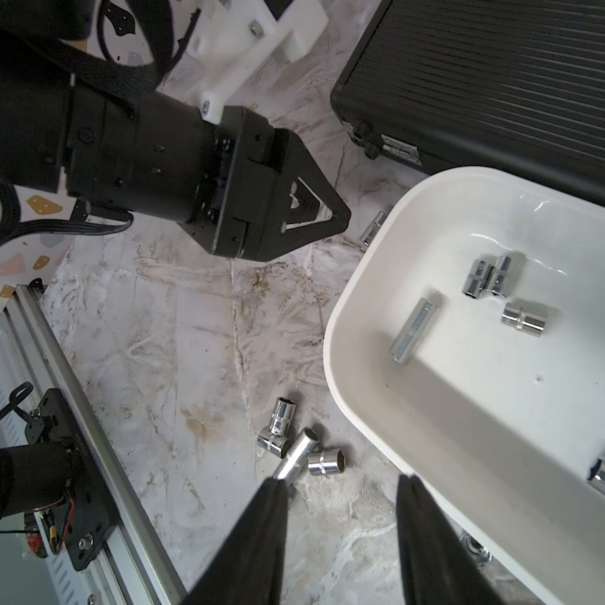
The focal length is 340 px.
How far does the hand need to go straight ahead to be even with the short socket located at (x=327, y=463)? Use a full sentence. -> The remaining forward travel before the fingers are even with the short socket located at (x=327, y=463) is 0.12 metres.
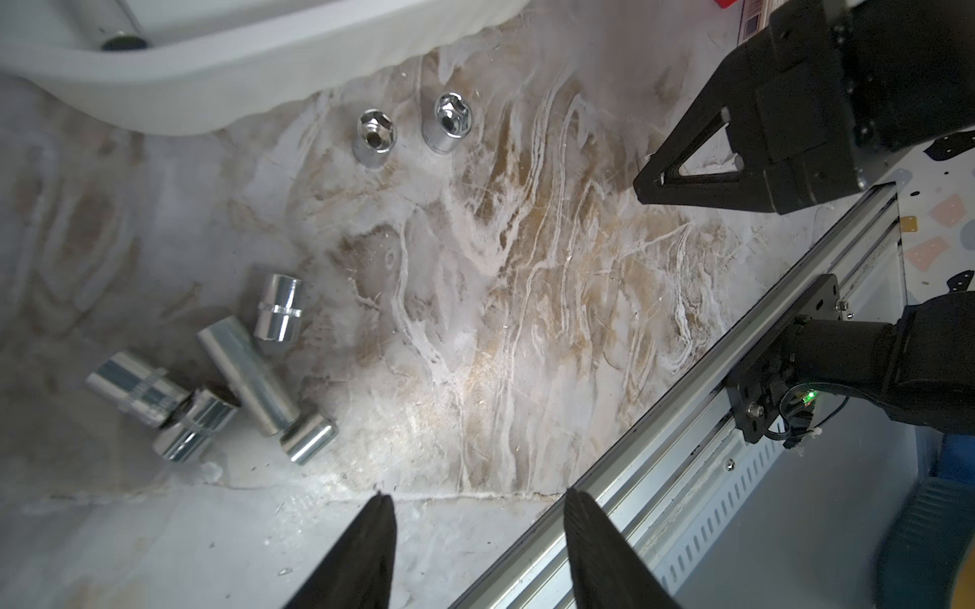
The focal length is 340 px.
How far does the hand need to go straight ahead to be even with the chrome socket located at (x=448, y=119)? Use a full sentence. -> The remaining forward travel before the fingers are even with the chrome socket located at (x=448, y=119) is 0.13 metres.
